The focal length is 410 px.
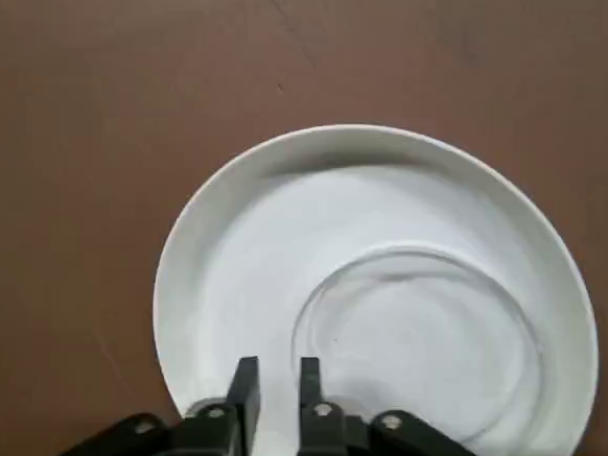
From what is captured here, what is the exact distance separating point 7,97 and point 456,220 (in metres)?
0.245

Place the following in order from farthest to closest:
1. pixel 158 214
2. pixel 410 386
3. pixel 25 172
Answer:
pixel 25 172 > pixel 158 214 > pixel 410 386

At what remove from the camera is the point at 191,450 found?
8.8 centimetres

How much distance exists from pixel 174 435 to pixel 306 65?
0.488 feet

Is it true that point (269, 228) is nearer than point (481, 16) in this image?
No

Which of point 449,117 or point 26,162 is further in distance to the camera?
point 26,162

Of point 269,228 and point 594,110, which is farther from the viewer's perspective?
point 269,228

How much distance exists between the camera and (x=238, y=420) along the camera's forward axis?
11.5cm

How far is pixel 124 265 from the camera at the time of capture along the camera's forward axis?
0.219 m

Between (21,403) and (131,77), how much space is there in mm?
220

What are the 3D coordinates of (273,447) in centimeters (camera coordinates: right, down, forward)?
(-1.6, 11.2, 20.3)

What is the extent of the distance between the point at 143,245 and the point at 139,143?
0.053 meters

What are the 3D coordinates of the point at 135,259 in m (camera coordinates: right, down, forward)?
(-0.091, 0.017, 0.217)

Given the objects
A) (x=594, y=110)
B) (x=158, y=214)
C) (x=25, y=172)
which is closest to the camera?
(x=594, y=110)

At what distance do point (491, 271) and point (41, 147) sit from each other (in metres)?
0.238

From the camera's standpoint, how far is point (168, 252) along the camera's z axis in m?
0.187

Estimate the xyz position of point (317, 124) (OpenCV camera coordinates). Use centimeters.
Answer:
(0.6, -4.5, 17.9)

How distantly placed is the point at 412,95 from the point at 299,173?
0.057 metres

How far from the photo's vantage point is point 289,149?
0.562 ft

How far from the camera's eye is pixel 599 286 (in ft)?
0.515

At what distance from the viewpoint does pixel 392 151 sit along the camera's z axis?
0.163 metres

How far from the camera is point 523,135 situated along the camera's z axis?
0.157 metres

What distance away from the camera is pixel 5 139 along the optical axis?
0.229 metres
